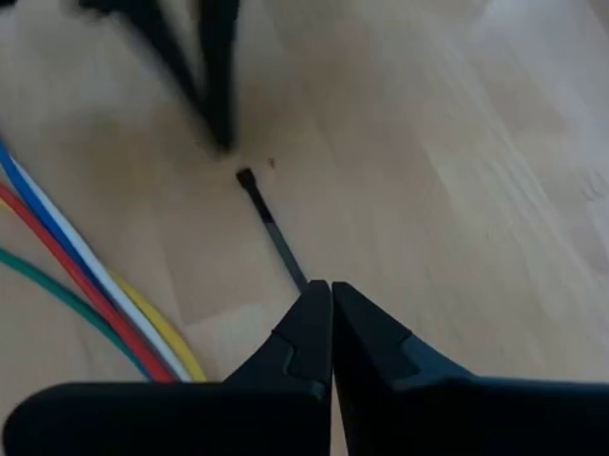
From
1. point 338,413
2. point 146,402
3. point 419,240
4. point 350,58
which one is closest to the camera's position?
point 146,402

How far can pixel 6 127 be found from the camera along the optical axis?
0.653 ft

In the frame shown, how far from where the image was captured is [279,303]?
7.05 inches

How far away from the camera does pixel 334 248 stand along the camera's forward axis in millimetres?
188

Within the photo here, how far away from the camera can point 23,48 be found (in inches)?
8.42

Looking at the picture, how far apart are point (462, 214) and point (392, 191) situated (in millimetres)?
34

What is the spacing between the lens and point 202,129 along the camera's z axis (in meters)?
0.20

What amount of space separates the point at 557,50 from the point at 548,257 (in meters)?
0.12

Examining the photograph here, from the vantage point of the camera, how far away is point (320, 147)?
204 mm

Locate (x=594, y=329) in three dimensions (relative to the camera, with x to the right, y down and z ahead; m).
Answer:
(0.126, 0.044, 0.182)

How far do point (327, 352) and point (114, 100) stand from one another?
192 mm

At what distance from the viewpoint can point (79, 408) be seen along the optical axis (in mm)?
34

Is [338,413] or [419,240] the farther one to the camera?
[419,240]

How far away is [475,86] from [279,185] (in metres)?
0.12

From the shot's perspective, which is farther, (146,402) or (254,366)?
(254,366)

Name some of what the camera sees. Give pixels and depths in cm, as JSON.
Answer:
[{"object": "ziptie", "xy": [272, 228], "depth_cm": 18.9}]

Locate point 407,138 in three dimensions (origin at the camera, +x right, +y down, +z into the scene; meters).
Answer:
(0.051, -0.045, 0.208)

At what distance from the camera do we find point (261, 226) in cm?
18.9
